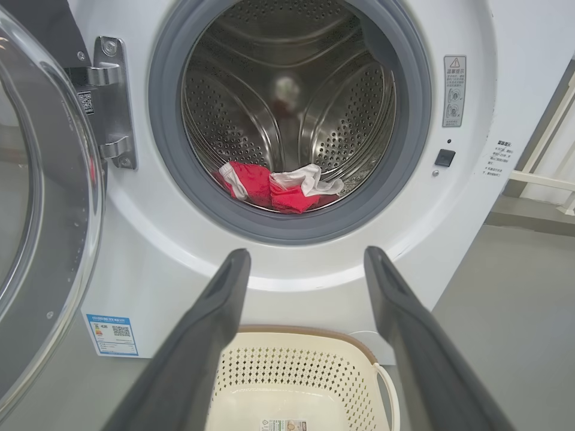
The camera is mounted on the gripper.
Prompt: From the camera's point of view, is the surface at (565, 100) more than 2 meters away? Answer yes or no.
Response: no

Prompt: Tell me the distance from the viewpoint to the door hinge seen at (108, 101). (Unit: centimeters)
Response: 30.3 centimeters

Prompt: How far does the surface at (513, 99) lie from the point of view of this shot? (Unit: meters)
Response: 0.329 meters

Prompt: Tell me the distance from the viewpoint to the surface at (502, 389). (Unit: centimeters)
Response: 62.3 centimeters

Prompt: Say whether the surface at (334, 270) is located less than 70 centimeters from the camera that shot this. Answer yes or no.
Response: yes

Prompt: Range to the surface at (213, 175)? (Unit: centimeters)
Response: 40.7 centimeters

